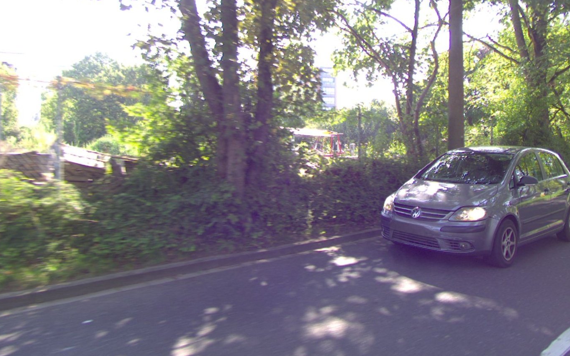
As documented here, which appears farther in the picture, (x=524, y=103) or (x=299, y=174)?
(x=524, y=103)

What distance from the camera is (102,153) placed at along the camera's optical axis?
597cm

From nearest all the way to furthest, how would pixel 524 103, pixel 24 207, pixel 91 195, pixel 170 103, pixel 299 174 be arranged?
1. pixel 24 207
2. pixel 91 195
3. pixel 170 103
4. pixel 299 174
5. pixel 524 103

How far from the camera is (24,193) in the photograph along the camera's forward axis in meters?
5.44

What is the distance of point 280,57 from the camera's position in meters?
6.45

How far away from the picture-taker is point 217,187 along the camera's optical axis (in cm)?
598

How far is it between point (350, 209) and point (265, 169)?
5.58 feet

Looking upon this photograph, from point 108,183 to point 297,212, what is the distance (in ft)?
9.50

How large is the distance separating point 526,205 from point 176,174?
200 inches

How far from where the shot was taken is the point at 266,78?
670cm

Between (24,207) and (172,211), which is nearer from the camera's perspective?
(24,207)

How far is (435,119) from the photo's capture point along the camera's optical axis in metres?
10.2

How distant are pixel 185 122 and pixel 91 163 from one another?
1436 mm

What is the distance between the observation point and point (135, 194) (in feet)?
19.4

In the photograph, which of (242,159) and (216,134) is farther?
(242,159)

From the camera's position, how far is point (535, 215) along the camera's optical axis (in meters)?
5.85

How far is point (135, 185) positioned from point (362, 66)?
9309mm

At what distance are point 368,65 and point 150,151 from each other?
838 cm

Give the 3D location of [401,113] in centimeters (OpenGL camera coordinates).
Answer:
(309, 165, -1084)

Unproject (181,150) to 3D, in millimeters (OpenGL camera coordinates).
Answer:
(-1658, 423, -6738)

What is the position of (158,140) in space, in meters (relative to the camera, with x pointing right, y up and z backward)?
(-2.07, 0.60, -6.85)

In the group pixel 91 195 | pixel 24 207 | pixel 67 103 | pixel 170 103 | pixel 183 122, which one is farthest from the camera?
pixel 183 122

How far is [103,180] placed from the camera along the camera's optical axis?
19.5 ft
